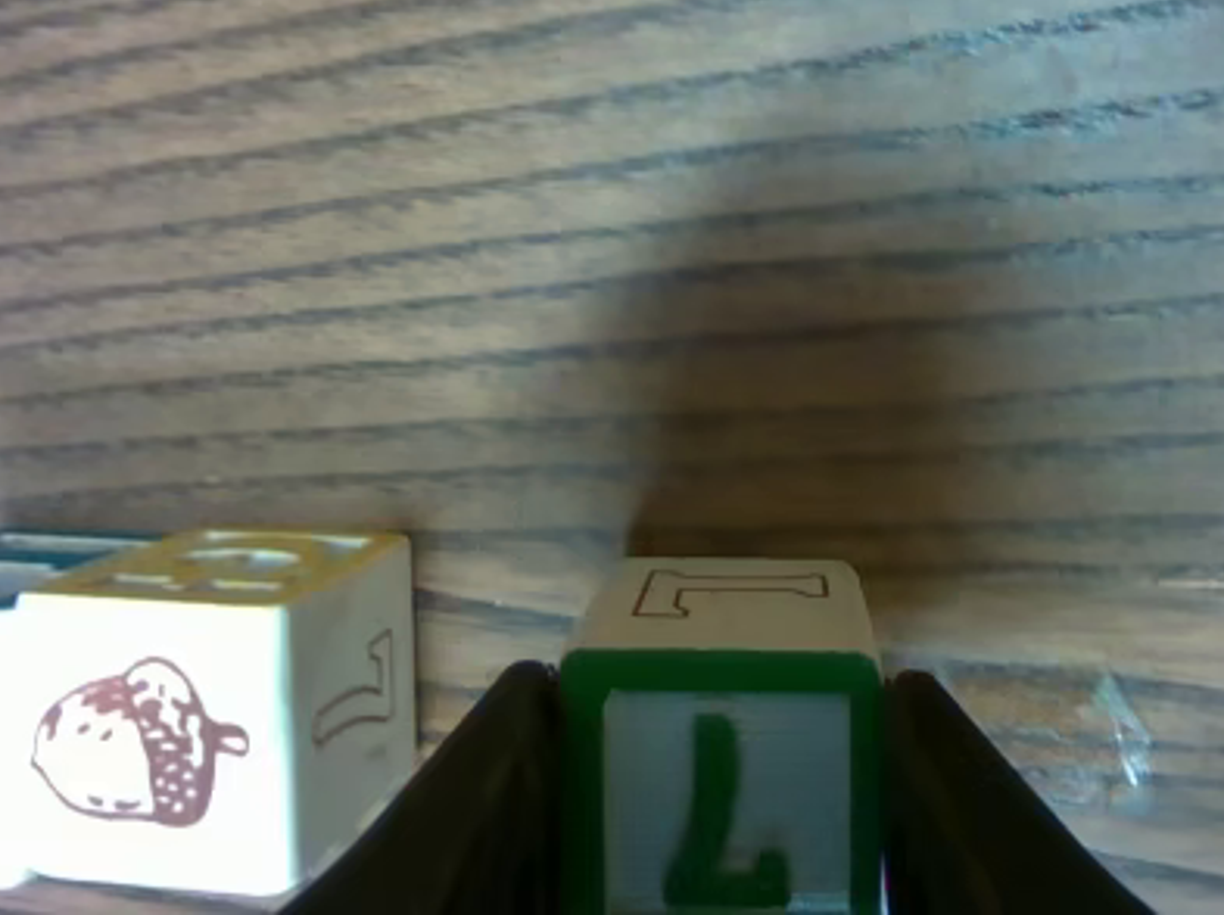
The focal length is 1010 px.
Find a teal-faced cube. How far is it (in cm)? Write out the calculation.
Position in the image: (721, 686)
Opposite edges: (568, 737), (879, 737)
Apparent size = 879 - 568 = 311 px
Actual size ≈ 2.6 cm
Depth = focal length * actual size / apparent size = 1010 * 2.6 / 311 = 8.4 cm
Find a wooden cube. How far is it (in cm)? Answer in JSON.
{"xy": [216, 655], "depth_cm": 10.0}
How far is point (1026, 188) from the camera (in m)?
0.115
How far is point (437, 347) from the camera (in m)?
0.126
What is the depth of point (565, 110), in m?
0.122
